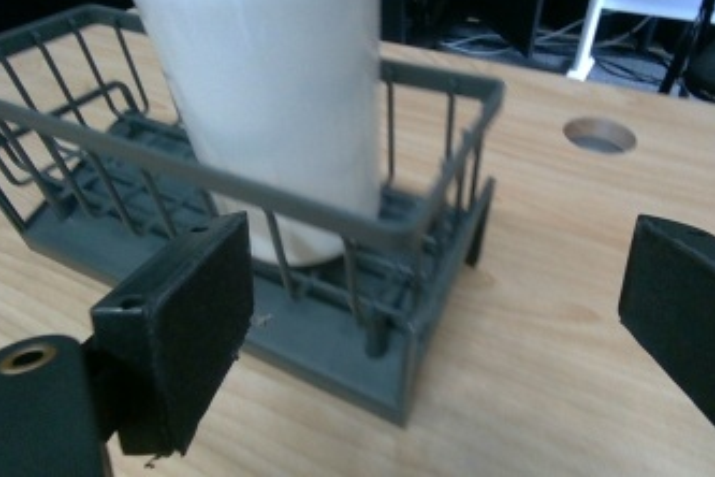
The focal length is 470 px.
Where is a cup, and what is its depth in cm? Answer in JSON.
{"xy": [263, 26], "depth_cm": 11.4}
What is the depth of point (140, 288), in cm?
6.5
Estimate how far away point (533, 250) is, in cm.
25.2
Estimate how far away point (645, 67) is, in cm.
164.6
